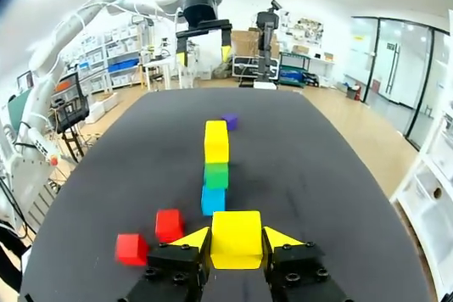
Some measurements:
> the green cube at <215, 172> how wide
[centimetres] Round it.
3
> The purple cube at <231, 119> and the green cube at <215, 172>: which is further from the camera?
purple cube
